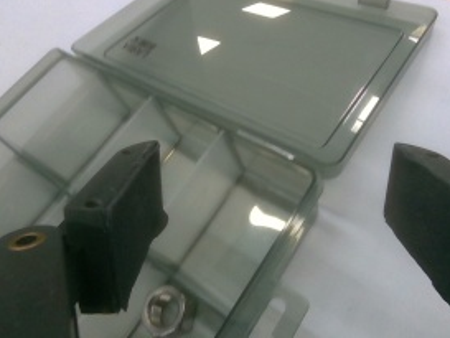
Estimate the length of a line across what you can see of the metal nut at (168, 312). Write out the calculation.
Real span ≈ 2.2 cm
Edges: (143, 308), (192, 316)
Span in the image = √((192 − 143)² + (316 − 308)²) = 50 px
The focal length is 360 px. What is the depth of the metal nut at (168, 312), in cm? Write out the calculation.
Distance = focal length × real span / span in the image = 360 × 2.2 / 50 = 15.8 cm
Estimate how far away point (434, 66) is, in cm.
20.4
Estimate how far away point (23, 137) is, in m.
0.233
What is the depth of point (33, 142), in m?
0.194
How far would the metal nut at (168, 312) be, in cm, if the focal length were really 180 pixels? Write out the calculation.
Distance = focal length × real span / span in the image = 180 × 2.2 / 50 = 7.9 cm
